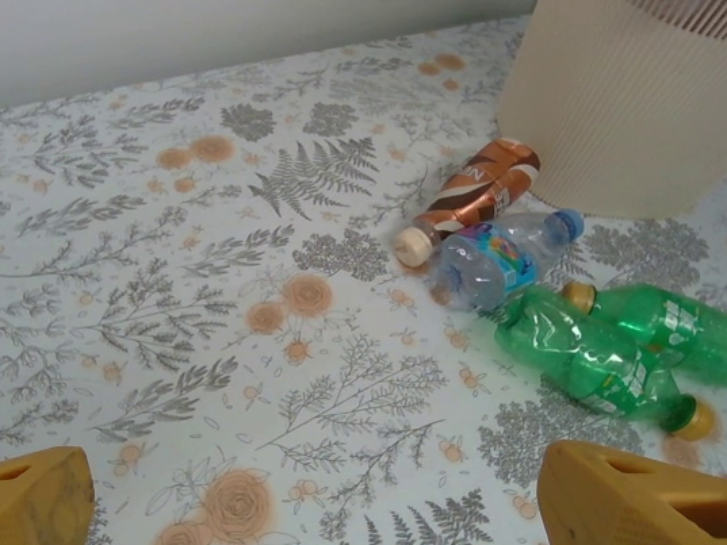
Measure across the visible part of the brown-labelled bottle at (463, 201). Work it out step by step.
Actual span ≈ 4.7 cm
Opposite edges: (446, 181), (480, 222)
Apparent span = √((480 − 446)² + (222 − 181)²) = 53 px
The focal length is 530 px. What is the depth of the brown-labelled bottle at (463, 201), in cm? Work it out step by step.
Distance from the camera = focal length × actual span ÷ apparent span = 530 × 4.7 ÷ 53 = 47.0 cm
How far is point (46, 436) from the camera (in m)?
0.349
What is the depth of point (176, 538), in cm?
32.3
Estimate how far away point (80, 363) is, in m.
0.382
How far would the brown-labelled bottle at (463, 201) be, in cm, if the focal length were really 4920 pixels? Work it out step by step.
Distance from the camera = focal length × actual span ÷ apparent span = 4920 × 4.7 ÷ 53 = 436.3 cm
